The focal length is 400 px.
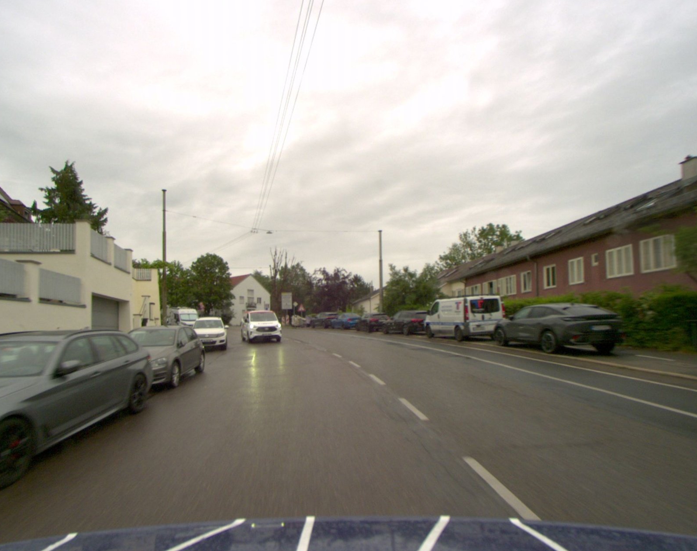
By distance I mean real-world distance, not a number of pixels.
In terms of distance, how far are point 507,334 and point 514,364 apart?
143 inches

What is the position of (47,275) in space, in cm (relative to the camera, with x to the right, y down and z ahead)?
(-829, -2, 1023)

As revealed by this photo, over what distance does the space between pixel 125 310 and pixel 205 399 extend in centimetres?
1078

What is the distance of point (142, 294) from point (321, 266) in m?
48.9

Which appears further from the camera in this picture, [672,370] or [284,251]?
[284,251]

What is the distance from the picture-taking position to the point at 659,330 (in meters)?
12.8

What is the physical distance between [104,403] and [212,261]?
65.6m

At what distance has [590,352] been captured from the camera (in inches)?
487

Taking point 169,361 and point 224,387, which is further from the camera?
point 224,387

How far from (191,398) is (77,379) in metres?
3.58

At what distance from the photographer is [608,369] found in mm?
9651

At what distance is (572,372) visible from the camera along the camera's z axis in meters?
9.67

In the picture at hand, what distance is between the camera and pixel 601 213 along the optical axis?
25.7 m

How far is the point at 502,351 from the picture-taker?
14.1m

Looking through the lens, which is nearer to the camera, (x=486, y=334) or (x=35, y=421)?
(x=35, y=421)

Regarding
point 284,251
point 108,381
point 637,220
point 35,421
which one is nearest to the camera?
point 35,421

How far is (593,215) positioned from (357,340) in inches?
743

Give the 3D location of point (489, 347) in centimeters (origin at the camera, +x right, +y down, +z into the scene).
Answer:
(511, 272, 1506)

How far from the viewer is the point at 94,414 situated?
4927mm

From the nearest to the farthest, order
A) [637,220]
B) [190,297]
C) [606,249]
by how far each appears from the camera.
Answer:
[637,220] → [606,249] → [190,297]

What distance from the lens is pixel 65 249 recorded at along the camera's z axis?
12.1 m

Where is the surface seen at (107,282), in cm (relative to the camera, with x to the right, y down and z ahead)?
(-894, 27, 1394)

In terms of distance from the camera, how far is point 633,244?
67.8 feet
